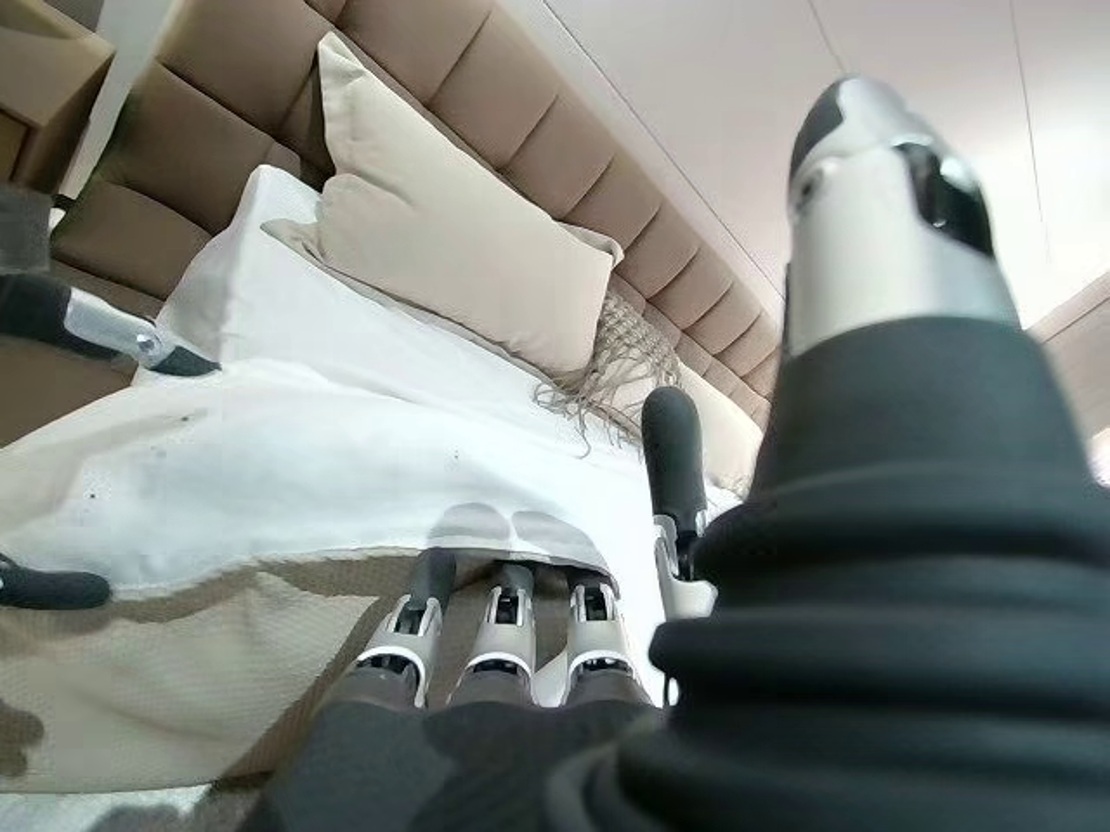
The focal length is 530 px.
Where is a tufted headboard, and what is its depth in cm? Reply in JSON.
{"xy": [226, 103], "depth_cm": 82.4}
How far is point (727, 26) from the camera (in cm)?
112.8
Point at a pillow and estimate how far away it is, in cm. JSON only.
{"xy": [418, 224], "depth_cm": 81.8}
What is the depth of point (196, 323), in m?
0.599
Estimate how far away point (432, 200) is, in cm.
84.3
